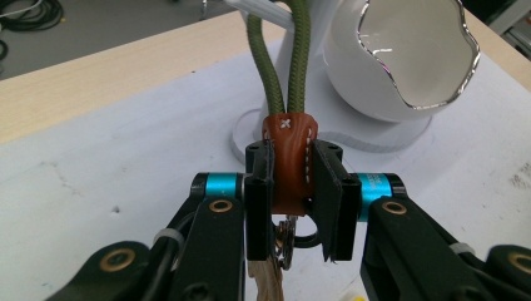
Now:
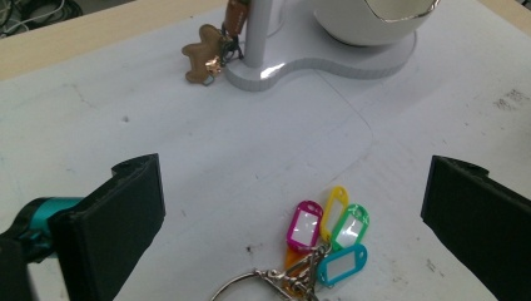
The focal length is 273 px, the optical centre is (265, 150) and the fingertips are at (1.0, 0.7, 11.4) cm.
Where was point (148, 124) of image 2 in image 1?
[142, 217]
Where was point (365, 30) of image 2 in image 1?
[389, 112]
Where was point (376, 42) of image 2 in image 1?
[396, 120]
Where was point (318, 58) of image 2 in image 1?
[335, 132]
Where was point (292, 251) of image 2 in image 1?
out of view
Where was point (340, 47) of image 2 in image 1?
[356, 116]
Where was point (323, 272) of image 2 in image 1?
out of view
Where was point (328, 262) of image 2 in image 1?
out of view
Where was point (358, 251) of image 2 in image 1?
out of view
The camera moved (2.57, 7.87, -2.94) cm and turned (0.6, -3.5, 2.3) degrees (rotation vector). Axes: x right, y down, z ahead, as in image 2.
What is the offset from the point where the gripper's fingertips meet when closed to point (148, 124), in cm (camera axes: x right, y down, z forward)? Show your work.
Match in image 1: (142, 217)
Lens distortion: small
With the camera's turn undone = (142, 217) rotated by (-0.6, 3.5, -2.3) degrees = (164, 223)
Shift in y = 223 - 124 = 99 px
Pixels from centre = 223 - 150 = 73 px
Depth = (focal length * move down - pixels from centre * move ahead) / shift = (273 * 7.87 - 73 * (-2.94)) / 99 = (2148.51 - (-214.62)) / 99 = 2363.13 / 99 = 23.9 cm
Right of the camera = (x - centre x) * depth / focal length = (148 - 265) * 23.9 / 273 = -10.2 cm
Down from the camera = (y - centre y) * depth / focal length = (124 - 150) * 23.9 / 273 = -2.3 cm
Offset = (right, down, depth) - fingertips = (-10.2, -2.3, 23.9) - (1.0, 0.7, 11.4) = (-11.2, -3.0, 12.5) cm
Between the fingers? no
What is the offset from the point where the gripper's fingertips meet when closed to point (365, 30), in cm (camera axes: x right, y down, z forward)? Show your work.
Match in image 1: (389, 112)
Lens distortion: small
With the camera's turn undone = (389, 112) rotated by (-0.6, 3.5, -2.3) degrees = (408, 108)
Shift in y = 108 - 30 = 78 px
Pixels from centre = 108 - 150 = -42 px
Depth = (focal length * move down - pixels from centre * move ahead) / shift = (273 * 7.87 - (-42) * (-2.94)) / 78 = (2148.51 - 123.48) / 78 = 2025.03 / 78 = 26.0 cm
Right of the camera = (x - centre x) * depth / focal length = (365 - 265) * 26.0 / 273 = 9.5 cm
Down from the camera = (y - centre y) * depth / focal length = (30 - 150) * 26.0 / 273 = -11.4 cm
Offset = (right, down, depth) - fingertips = (9.5, -11.4, 26.0) - (1.0, 0.7, 11.4) = (8.5, -12.1, 14.6) cm
Between the fingers? no
